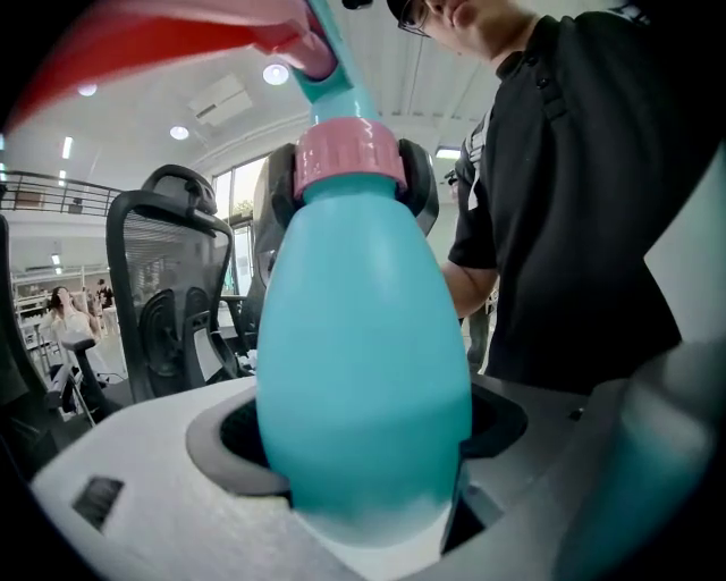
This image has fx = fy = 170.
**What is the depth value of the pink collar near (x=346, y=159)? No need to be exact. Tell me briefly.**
Close to 76 mm.

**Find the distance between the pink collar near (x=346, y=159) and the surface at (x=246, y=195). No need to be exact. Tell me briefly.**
Around 5781 mm.

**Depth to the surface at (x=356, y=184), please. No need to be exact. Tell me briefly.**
77 mm, roughly.

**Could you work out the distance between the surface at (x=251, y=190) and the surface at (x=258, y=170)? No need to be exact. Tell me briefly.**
Looks like 602 mm.

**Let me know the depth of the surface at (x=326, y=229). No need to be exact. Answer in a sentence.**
I'd estimate 70 mm.

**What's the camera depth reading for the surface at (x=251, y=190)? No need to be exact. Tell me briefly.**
3955 mm or so.

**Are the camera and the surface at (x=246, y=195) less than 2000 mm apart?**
no

